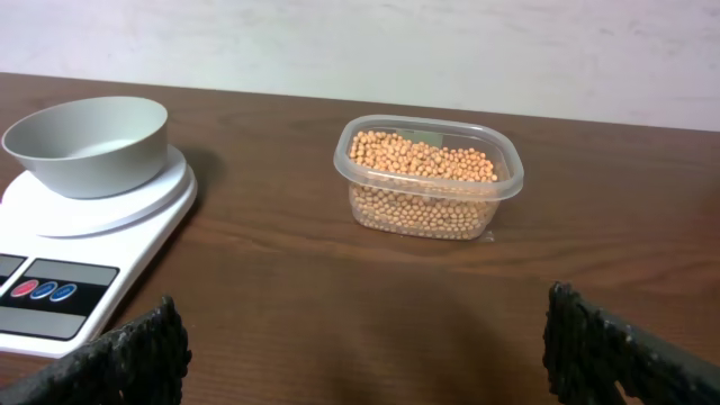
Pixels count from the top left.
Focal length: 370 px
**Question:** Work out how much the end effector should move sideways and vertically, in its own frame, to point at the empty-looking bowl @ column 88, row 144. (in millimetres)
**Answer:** You'd move 263 mm left and 25 mm down.

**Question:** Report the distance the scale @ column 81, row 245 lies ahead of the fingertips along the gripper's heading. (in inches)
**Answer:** Estimated 6.6 in.

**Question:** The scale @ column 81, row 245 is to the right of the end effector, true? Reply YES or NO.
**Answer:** NO

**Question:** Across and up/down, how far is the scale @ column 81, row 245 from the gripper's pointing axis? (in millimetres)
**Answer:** The gripper should go 214 mm left and 77 mm down.

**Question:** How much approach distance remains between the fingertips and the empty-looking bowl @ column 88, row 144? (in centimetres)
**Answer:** Something like 27.0 cm.

